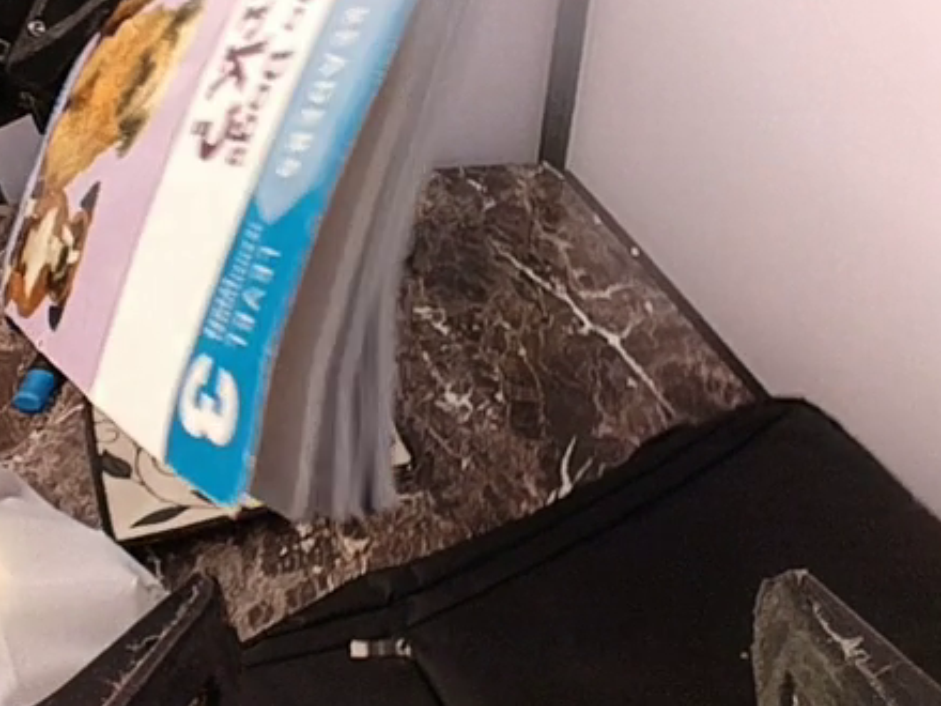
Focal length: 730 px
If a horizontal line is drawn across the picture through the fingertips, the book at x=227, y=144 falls above it.
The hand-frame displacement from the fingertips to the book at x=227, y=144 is 0.044 m to the left, 0.054 m up and 0.047 m forward.
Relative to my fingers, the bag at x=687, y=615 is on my right.
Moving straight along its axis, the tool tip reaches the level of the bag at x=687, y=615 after 0.157 m.
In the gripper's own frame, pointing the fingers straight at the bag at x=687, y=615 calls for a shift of 0.095 m to the right and 0.220 m down.
